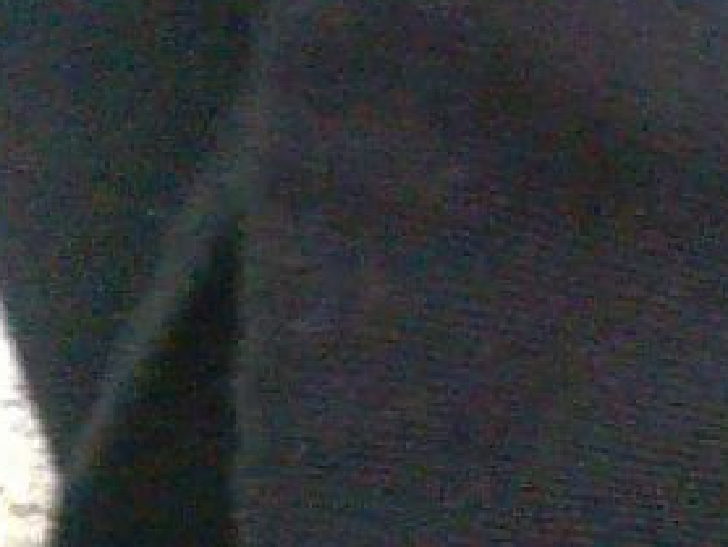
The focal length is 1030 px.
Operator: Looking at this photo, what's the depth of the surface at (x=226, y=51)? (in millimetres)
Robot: Close to 73 millimetres.
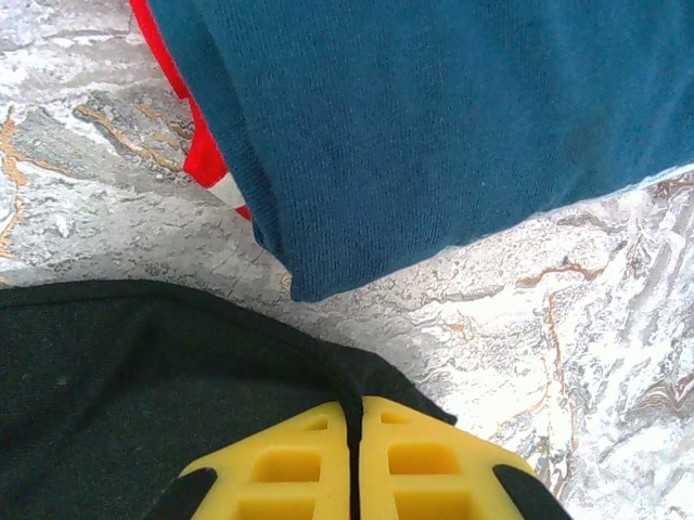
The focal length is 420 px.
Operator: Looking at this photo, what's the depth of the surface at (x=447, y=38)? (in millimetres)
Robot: Close to 72 millimetres.
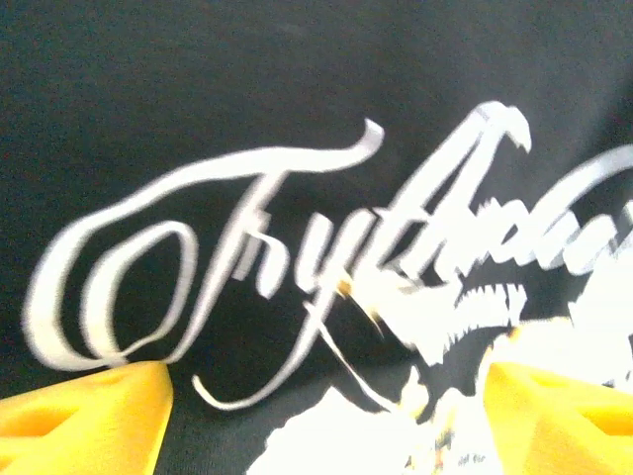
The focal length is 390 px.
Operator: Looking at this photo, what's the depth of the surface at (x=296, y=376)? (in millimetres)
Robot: Close to 109 millimetres.
